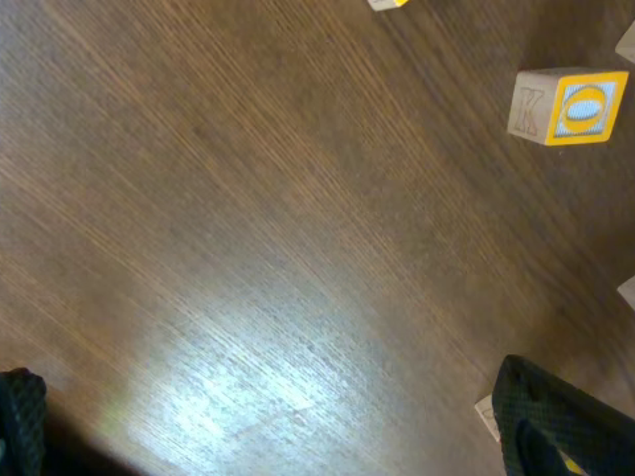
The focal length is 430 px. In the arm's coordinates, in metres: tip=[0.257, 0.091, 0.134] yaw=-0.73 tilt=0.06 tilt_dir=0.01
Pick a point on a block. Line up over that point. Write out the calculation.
Block: pixel (565, 103)
Where the gripper would land: (242, 190)
Error right in the image ≈ 0.142 m
Error up in the image ≈ 0.049 m
Image right, in the arm's axes = (cos(yaw), sin(yaw)) = (cos(-0.73), sin(-0.73)) = (0.745, -0.667)
Image up, in the arm's axes = (-sin(yaw), cos(yaw)) = (0.667, 0.745)
Move = error right × image right + error up × image up = 0.142 × (0.745, -0.667) + 0.049 × (0.667, 0.745) = (0.138, -0.058) m
New position = tip + move = (0.257, 0.091) + (0.138, -0.058) = (0.395, 0.033) m
Distance to move = √(0.138² + (-0.058)²) = 0.150 m
Already lined up (within 0.02 m)? 0.150 ≥ 0.02, so no
